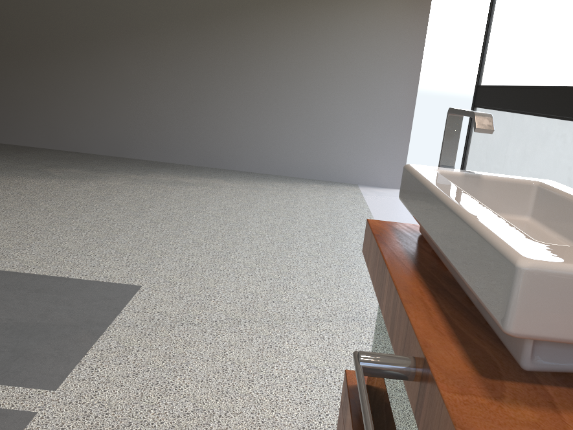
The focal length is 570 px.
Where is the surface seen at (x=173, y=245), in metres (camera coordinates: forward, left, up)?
(3.39, 0.66, -0.18)

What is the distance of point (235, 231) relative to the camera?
383cm

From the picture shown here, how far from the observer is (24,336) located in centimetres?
211

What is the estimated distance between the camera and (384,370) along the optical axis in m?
0.72

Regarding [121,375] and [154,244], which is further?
[154,244]

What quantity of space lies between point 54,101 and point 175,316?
180 inches

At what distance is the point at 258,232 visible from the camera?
386cm

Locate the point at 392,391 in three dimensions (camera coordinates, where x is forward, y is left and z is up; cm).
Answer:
(109, -20, -34)

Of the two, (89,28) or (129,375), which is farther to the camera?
(89,28)

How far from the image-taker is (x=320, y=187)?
582 centimetres

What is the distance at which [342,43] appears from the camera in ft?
19.5

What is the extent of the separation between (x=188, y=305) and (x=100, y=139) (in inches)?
166

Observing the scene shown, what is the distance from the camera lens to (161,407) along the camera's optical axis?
5.77 feet

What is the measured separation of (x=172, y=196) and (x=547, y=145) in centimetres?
280

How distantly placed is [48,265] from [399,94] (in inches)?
167

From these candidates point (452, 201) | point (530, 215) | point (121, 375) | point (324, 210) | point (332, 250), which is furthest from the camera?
point (324, 210)

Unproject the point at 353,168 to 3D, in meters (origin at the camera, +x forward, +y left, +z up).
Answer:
(6.22, -0.73, 0.50)

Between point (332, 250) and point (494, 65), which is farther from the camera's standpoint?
point (494, 65)

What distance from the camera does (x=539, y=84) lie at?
145 inches

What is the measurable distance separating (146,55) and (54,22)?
985mm

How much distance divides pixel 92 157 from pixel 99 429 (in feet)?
15.9

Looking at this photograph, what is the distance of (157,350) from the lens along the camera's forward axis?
83.3 inches

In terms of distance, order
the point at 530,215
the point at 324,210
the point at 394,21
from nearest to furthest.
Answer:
1. the point at 530,215
2. the point at 324,210
3. the point at 394,21
